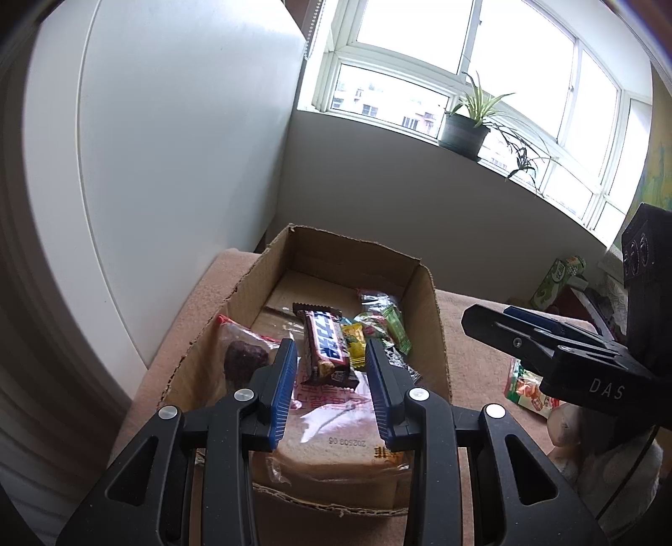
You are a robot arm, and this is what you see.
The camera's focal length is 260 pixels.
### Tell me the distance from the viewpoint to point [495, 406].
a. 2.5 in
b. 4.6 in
a

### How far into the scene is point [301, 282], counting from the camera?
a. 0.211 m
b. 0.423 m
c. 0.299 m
c

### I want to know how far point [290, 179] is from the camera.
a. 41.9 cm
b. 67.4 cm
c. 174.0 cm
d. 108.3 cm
b

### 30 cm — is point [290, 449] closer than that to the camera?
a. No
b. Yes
b

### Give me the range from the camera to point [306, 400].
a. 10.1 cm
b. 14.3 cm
b

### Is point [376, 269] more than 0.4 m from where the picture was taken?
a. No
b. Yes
a

